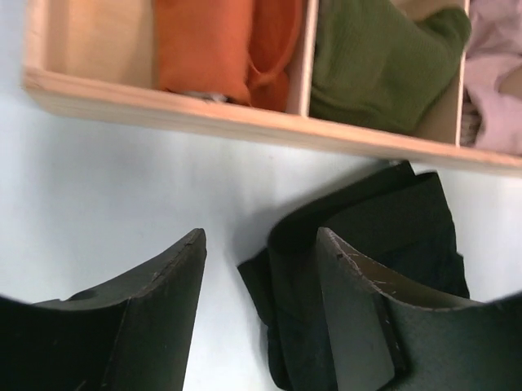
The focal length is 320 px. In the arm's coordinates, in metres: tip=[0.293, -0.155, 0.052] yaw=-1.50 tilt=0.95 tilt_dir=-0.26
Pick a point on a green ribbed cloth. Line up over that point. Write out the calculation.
Green ribbed cloth: at (385, 65)
Going straight down, the gripper lands at: (229, 227)
Gap right in the image ≈ 0.071 m
Gap up in the image ≈ 0.089 m
Image right, in the arm's axes = (cos(yaw), sin(yaw)) = (cos(-1.50), sin(-1.50)) = (0.071, -0.997)
Image up, in the arm's axes = (-sin(yaw), cos(yaw)) = (0.997, 0.071)
Move = gap right · image right + gap up · image up = 0.071 · (0.071, -0.997) + 0.089 · (0.997, 0.071) = (0.094, -0.064) m
Target = tip + move = (0.293, -0.155) + (0.094, -0.064) = (0.387, -0.219) m
Distance to move = √(0.094² + (-0.064)²) = 0.114 m
Lined up to begin with (within 0.02 m)? 0.114 ≥ 0.02, so no
